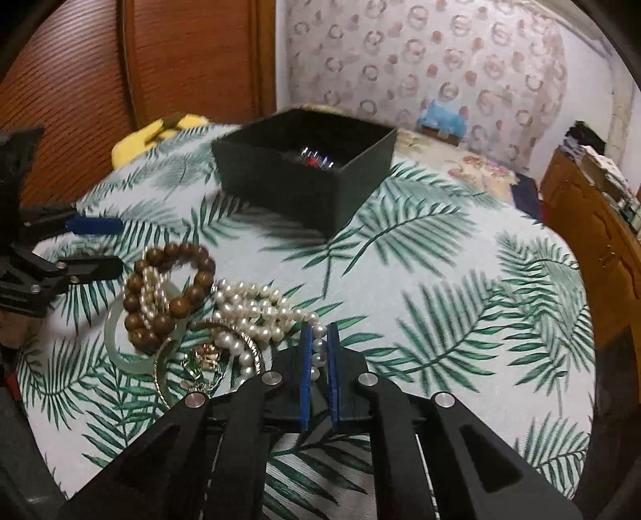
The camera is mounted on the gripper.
The surface at [121, 288] and the surface at [498, 129] differ in depth, and the closer of them is the surface at [121, 288].
The surface at [276, 191] and the surface at [498, 129] are 81 inches apart.
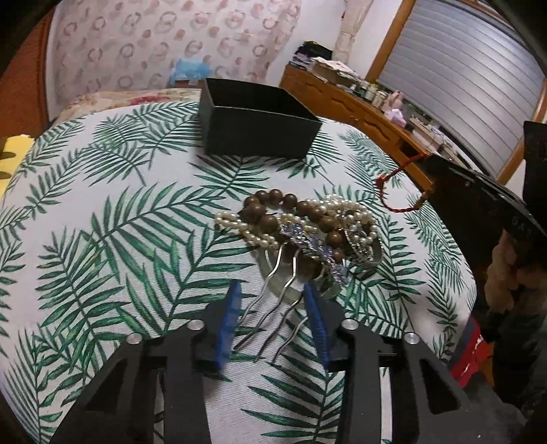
The surface at [432, 356] and the surface at [273, 65] differ in depth, and the closer of them is the surface at [432, 356].
The surface at [375, 109] and the surface at [432, 356] are 70 inches apart.
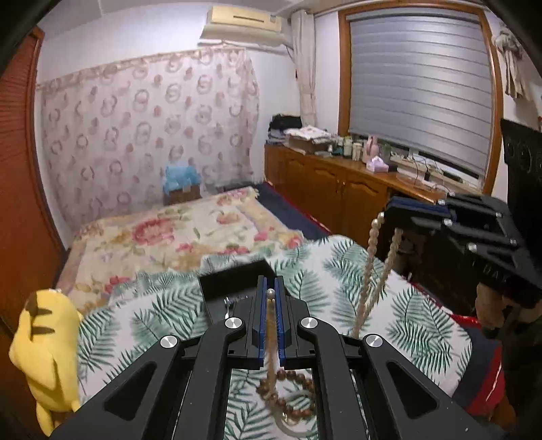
The surface at [196, 153] and the surface at [324, 162] differ in depth, and the closer of them is the surface at [324, 162].
The surface at [427, 317] and the surface at [419, 151] are 61 inches apart.
